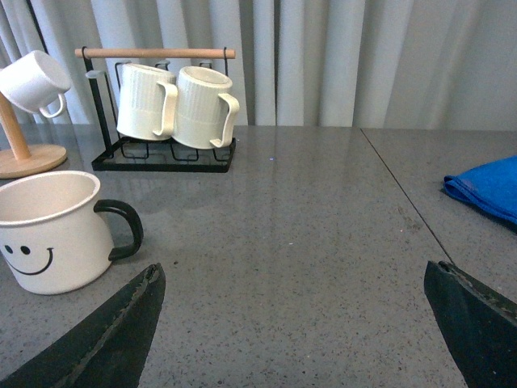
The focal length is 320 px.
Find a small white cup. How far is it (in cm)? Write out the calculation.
Location: (33, 81)
Opposite edges: (19, 108), (53, 58)
Size in pixels = sqrt((53 - 19)^2 + (108 - 58)^2) = 60 px
Physical size: about 9.6 cm
Depth = focal length * physical size / size in pixels = 320 * 9.6 / 60 = 51.2 cm
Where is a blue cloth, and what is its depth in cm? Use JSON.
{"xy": [488, 186], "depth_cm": 43.6}
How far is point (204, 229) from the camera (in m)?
0.391
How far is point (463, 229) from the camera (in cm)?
39.3
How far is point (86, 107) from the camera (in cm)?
75.0
